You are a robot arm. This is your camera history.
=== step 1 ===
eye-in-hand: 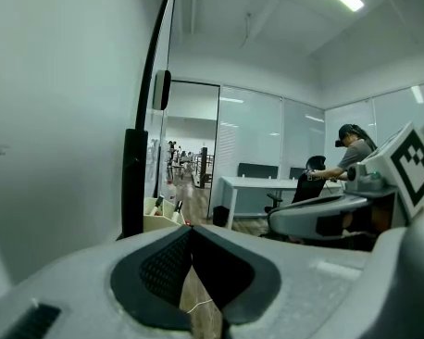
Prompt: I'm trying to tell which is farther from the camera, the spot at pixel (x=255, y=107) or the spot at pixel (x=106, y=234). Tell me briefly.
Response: The spot at pixel (x=255, y=107), I'd say.

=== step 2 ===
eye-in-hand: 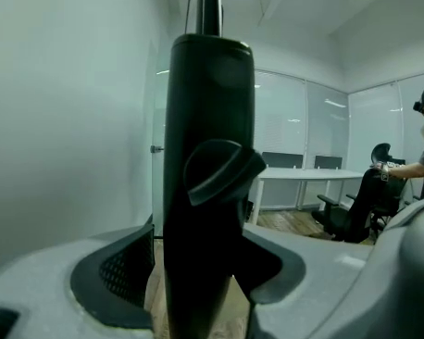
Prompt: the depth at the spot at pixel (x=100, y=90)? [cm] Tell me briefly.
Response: Estimated at 57 cm.

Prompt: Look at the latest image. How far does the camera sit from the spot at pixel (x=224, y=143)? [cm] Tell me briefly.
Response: 6 cm from the camera.

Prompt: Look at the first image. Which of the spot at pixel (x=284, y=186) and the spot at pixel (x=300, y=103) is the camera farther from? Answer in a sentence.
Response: It would be the spot at pixel (x=300, y=103).

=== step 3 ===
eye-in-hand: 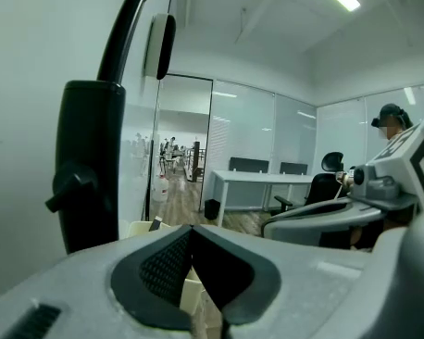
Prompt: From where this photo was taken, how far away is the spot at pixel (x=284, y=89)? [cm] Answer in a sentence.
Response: That's 252 cm.

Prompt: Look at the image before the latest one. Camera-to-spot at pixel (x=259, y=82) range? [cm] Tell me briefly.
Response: Approximately 203 cm.

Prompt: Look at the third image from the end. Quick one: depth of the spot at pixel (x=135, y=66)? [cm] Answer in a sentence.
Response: It's about 119 cm away.

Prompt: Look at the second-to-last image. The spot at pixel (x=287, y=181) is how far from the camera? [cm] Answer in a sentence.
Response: It's about 228 cm away.

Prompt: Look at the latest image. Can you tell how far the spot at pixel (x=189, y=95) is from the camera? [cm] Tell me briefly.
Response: 239 cm, roughly.

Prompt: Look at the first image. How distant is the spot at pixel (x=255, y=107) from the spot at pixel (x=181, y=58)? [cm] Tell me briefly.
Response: 163 cm or so.

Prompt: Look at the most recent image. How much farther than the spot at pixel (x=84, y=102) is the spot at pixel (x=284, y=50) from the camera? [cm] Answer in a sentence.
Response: The spot at pixel (x=284, y=50) sits 233 cm further back.

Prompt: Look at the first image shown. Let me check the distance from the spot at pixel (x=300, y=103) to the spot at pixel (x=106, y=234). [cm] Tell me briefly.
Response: Around 380 cm.

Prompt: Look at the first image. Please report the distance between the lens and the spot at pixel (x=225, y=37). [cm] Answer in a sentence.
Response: It's roughly 214 cm from the lens.

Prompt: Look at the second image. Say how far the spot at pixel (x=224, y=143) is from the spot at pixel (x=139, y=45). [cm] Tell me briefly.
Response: Around 153 cm.

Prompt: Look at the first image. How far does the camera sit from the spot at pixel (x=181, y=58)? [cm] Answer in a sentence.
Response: The camera is 207 cm from the spot at pixel (x=181, y=58).

